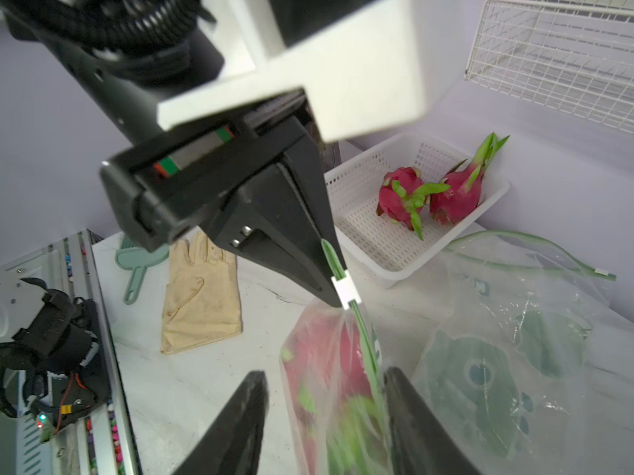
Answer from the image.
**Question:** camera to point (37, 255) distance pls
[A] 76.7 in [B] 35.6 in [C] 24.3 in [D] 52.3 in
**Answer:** C

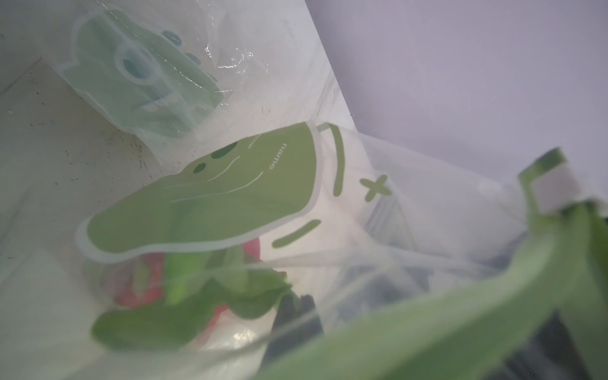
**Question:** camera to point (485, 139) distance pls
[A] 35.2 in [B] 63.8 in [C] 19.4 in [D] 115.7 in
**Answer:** C

